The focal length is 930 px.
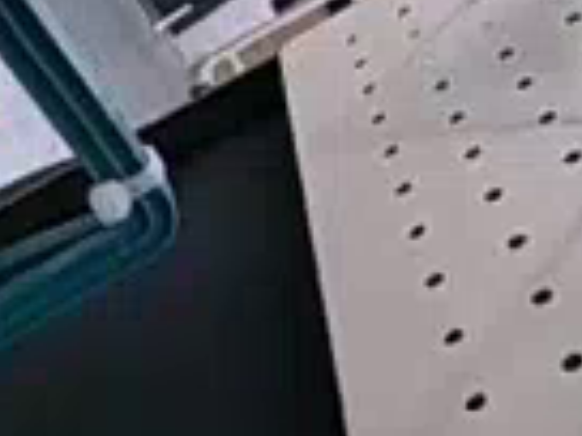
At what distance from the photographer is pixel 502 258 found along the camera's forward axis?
0.30 m

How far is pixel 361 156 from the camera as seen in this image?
39.2 cm

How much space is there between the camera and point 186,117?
53.2 centimetres

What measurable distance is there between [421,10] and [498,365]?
24.4 centimetres

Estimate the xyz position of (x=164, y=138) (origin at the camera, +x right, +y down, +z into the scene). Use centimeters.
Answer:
(-7.3, -4.5, 53.8)

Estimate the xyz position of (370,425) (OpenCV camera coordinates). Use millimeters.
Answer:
(23, 63, 275)

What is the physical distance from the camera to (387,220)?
1.144 feet

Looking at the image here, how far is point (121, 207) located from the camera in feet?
0.66

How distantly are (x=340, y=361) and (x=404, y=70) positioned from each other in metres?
0.17

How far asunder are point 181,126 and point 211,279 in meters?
0.14

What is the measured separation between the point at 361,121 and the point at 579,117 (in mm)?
103

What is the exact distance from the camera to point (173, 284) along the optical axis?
0.43 m

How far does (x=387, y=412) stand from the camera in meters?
0.28

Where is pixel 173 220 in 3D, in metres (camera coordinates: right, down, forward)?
(-0.027, 0.001, 0.210)

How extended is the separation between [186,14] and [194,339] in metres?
4.26

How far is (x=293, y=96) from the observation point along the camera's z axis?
0.47m

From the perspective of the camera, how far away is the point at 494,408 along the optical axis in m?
0.26
